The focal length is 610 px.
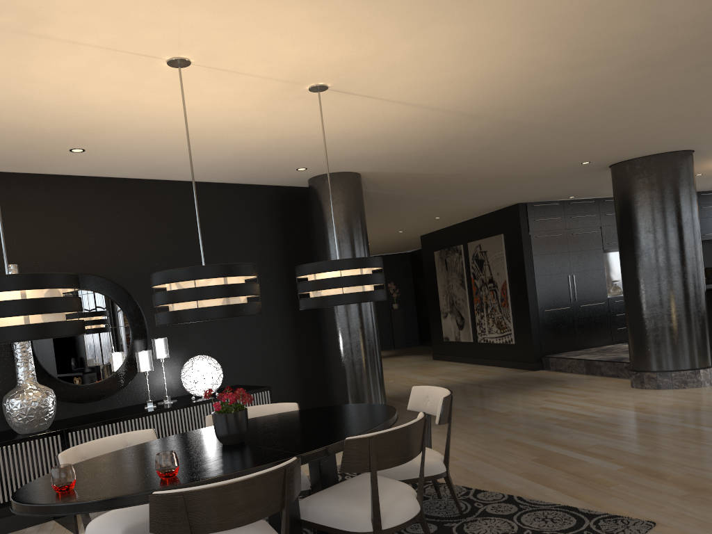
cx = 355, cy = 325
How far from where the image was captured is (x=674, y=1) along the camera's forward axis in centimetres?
306

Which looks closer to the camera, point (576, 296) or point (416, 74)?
point (416, 74)

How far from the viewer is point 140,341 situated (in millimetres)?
5330

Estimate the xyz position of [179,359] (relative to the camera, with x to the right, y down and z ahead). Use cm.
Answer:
(-161, 31, 559)

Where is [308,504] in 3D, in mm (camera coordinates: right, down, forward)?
(-245, 918, 3153)

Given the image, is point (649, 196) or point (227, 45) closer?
point (227, 45)

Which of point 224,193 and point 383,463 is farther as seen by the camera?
point 224,193

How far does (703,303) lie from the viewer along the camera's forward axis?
7.12 m

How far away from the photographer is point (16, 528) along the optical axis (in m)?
4.64

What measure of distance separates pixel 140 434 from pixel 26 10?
2286 mm

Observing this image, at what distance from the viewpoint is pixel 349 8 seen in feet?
9.05

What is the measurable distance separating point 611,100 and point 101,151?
151 inches

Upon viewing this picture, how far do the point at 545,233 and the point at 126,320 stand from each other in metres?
7.10

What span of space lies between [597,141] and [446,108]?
2.40 metres

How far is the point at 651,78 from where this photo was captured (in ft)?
14.0

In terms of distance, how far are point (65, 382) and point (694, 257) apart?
6.71m

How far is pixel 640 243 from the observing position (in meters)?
7.24

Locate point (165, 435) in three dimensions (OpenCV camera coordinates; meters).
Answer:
(-1.50, 0.87, 4.85)

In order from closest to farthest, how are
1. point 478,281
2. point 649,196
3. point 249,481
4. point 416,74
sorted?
point 249,481
point 416,74
point 649,196
point 478,281

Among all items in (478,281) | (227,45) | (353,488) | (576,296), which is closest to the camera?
(227,45)

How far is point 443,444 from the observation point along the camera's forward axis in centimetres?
580

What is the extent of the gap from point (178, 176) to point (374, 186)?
2401 millimetres

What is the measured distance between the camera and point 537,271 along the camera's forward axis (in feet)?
32.7
